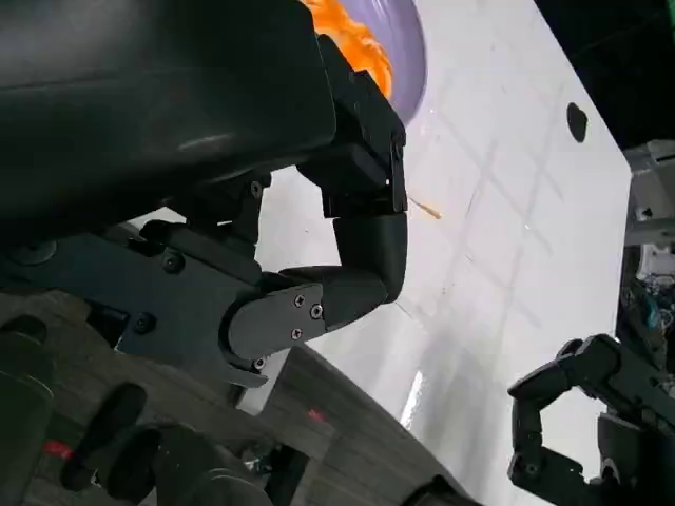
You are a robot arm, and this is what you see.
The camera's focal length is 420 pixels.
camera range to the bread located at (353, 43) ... 0.277 m.
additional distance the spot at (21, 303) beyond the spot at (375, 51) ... 0.474 m.
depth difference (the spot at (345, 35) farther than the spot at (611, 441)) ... 0.037 m.
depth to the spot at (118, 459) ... 0.765 m.
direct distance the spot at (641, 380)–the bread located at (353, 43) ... 0.270 m.
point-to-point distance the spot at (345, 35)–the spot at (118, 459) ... 0.835 m.
